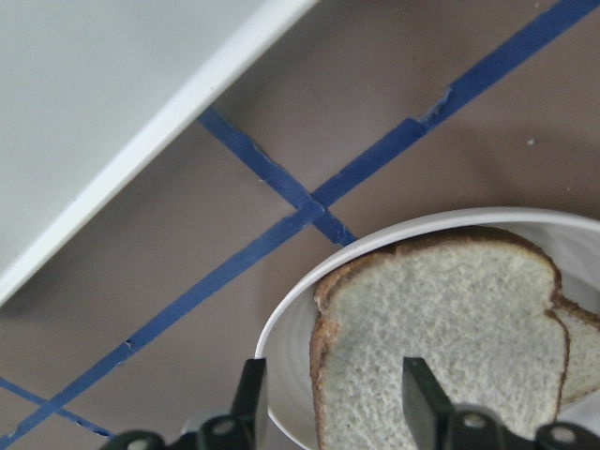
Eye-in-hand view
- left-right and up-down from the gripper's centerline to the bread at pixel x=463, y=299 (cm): right: 5.0 and up: 2.8
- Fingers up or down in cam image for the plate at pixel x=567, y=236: up
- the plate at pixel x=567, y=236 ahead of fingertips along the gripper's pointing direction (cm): 2.2
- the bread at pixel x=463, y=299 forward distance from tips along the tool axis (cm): 1.0
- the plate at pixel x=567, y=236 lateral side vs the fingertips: right
